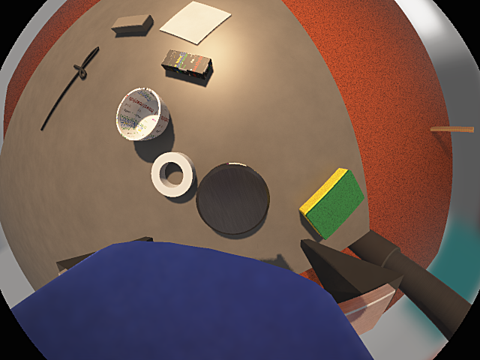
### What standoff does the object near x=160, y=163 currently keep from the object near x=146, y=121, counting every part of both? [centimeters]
2.5

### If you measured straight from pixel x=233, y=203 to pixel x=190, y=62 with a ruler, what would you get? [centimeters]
18.4

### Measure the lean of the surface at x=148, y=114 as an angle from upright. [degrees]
90

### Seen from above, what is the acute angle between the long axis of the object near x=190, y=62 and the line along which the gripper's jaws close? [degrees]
23

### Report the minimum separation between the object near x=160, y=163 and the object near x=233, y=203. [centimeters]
1.0

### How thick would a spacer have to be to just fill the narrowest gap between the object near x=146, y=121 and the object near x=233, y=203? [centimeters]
7.8

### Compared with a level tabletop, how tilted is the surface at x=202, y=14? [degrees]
0

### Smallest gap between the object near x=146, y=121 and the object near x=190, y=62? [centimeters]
4.2

